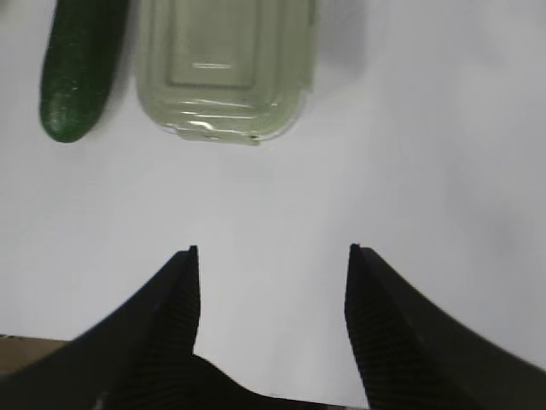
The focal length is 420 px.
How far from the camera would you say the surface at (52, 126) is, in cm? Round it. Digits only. 30
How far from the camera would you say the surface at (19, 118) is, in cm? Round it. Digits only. 35
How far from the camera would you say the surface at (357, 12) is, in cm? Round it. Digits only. 27
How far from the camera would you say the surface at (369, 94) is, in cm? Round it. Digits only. 27
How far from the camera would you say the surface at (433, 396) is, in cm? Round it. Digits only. 6
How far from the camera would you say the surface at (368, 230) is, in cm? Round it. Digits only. 28
